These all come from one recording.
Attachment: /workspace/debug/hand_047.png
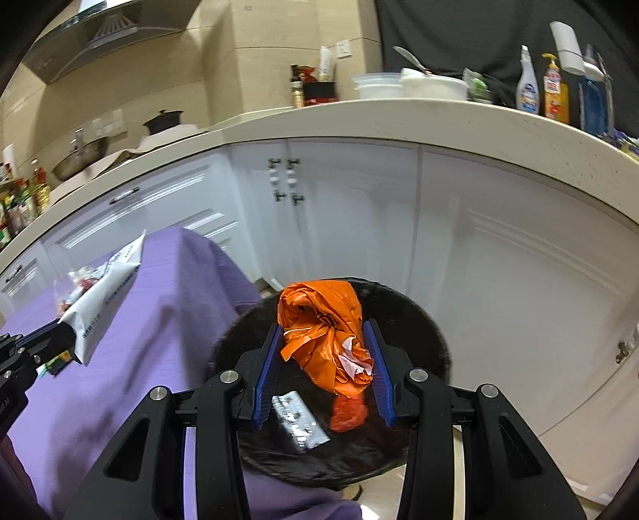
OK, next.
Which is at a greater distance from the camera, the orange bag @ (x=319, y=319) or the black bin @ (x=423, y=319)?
The black bin lies farther out.
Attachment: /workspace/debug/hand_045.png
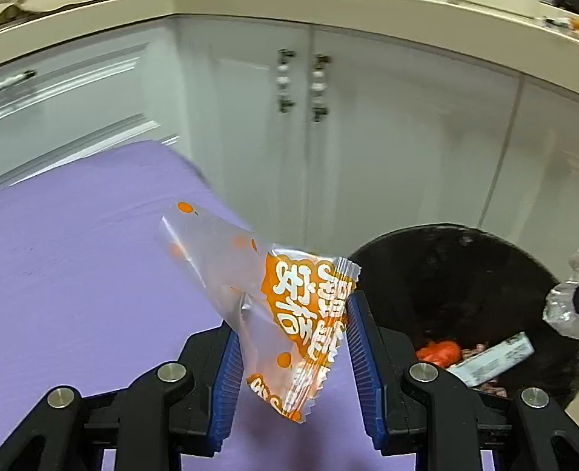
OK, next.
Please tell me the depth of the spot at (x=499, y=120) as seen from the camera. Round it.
Its depth is about 17 inches.
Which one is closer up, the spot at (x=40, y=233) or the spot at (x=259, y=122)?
Looks like the spot at (x=40, y=233).
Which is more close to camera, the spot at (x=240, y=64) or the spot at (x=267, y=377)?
The spot at (x=267, y=377), I think.
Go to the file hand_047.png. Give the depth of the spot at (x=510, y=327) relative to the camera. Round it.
Roughly 11 inches.
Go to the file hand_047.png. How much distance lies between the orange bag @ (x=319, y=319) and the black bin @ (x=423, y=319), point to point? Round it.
That's roughly 8 inches.
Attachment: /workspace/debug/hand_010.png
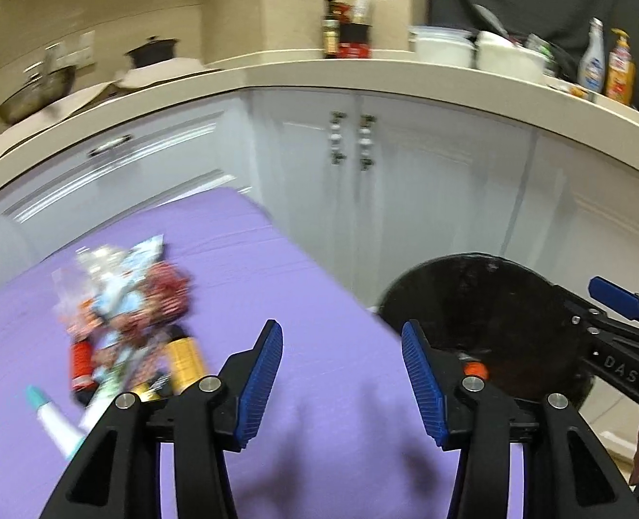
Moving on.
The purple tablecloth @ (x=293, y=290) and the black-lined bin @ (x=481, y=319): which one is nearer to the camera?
The purple tablecloth is in front.
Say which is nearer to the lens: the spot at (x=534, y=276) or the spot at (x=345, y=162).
I'd say the spot at (x=534, y=276).
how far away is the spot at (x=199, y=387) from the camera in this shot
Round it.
The spot at (x=199, y=387) sits about 3 inches away.
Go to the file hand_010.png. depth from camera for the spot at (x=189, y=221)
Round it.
14 inches from the camera.
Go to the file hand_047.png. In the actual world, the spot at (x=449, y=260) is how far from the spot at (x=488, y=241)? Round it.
They're about 3 inches apart.
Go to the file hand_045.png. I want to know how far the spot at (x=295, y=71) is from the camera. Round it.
Roughly 24 inches.
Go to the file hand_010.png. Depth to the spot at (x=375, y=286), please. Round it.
Estimated at 31 inches.
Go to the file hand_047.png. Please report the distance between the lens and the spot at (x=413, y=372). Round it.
The depth is 3 inches.
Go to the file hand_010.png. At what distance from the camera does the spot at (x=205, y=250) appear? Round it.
12 inches from the camera.
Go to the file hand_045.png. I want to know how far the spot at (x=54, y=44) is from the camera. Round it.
About 22 inches from the camera.
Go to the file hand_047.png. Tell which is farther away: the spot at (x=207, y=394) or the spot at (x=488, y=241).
I'd go with the spot at (x=488, y=241).
